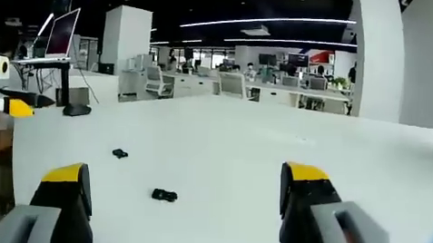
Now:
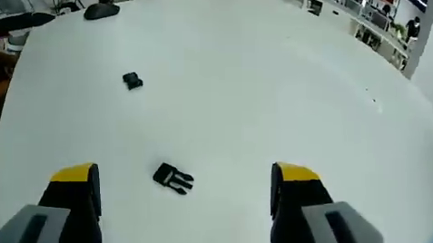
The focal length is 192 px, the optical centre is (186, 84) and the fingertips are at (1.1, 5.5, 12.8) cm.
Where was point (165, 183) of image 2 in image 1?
[160, 198]
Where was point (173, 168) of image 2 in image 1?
[162, 190]
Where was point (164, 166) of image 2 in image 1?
[156, 190]
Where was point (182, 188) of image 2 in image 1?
[170, 199]
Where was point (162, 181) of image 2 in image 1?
[157, 197]
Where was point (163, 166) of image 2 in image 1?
[156, 190]
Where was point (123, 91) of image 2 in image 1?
[114, 160]
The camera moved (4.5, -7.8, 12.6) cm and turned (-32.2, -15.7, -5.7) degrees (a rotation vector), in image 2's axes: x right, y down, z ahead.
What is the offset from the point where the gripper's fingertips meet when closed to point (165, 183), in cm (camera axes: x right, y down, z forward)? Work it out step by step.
Match in image 1: (160, 198)
Lens distortion: too large to triangulate
Estimated depth ~ 14.6 cm
Right of the camera ~ -1.8 cm
Down from the camera ~ 8.4 cm
Offset = (right, down, depth) - fingertips = (-1.8, 8.4, 14.6) - (1.1, 5.5, 12.8) = (-2.9, 2.9, 1.8) cm
Between the fingers? no
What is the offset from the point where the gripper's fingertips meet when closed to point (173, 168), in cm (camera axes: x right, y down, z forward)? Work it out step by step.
Match in image 1: (162, 190)
Lens distortion: too large to triangulate
Estimated depth ~ 15.8 cm
Right of the camera ~ -1.1 cm
Down from the camera ~ 7.4 cm
Offset = (right, down, depth) - fingertips = (-1.1, 7.4, 15.8) - (1.1, 5.5, 12.8) = (-2.2, 1.9, 3.0) cm
Between the fingers? no
